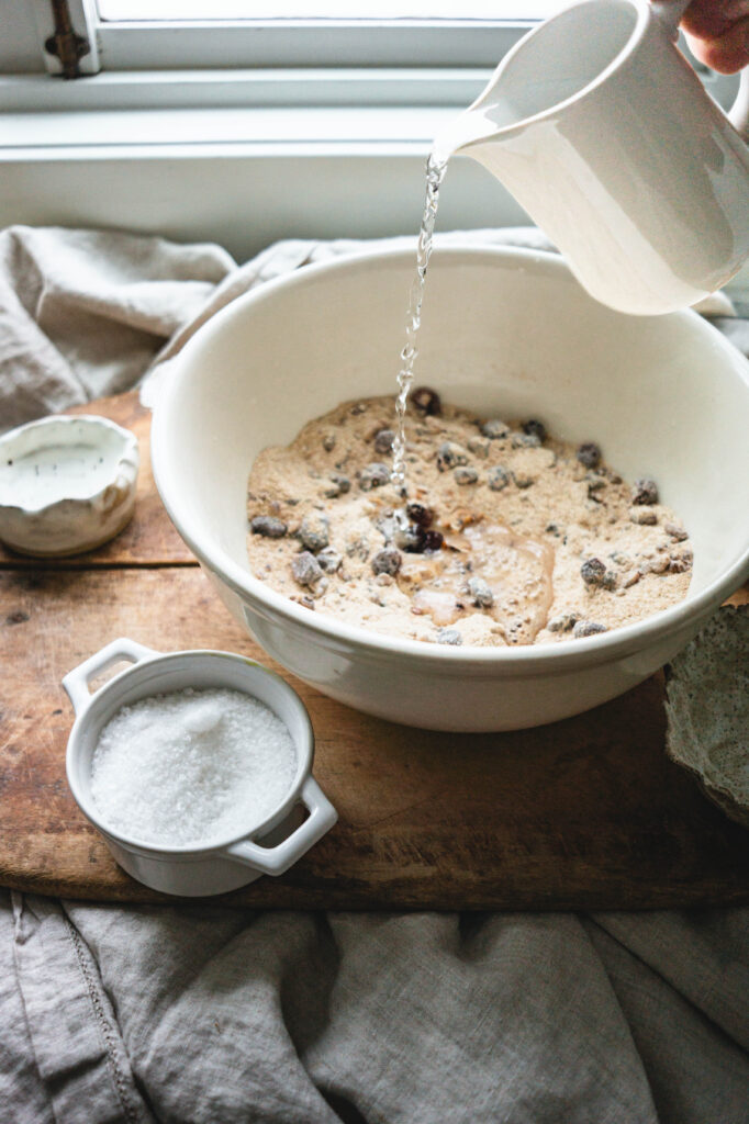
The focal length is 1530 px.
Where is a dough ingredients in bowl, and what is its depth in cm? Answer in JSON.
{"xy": [460, 528], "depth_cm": 77.9}
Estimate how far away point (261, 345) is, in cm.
77.9
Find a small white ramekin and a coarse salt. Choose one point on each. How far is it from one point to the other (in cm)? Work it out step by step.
Small white ramekin: pixel (216, 853), depth ≈ 61.1 cm
Coarse salt: pixel (192, 766), depth ≈ 64.3 cm
Gap across the image ≈ 3.3 cm
Depth gap = 64.3 - 61.1 = 3.2 cm
Distance = sqrt(gap across the image^2 + depth gap^2) = sqrt(3.3^2 + 3.2^2) = 4.6 cm
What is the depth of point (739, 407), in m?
0.723
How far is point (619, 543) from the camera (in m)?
0.756
